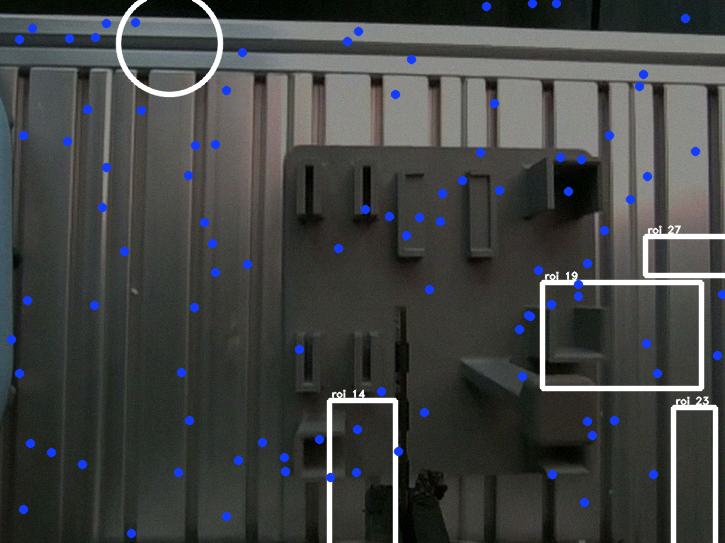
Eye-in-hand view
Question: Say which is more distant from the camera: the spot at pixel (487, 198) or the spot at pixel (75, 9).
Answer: spot at pixel (75, 9)

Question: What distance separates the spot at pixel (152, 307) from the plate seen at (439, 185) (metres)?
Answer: 0.206

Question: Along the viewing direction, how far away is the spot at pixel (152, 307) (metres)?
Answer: 0.389

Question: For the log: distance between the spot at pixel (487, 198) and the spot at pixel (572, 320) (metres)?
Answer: 0.099

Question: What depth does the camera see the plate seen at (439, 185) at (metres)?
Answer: 0.392

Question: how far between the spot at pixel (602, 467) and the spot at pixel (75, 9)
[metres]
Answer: 1.269

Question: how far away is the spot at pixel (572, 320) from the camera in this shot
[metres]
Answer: 0.392

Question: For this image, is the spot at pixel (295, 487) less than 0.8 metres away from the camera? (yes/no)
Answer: Yes.

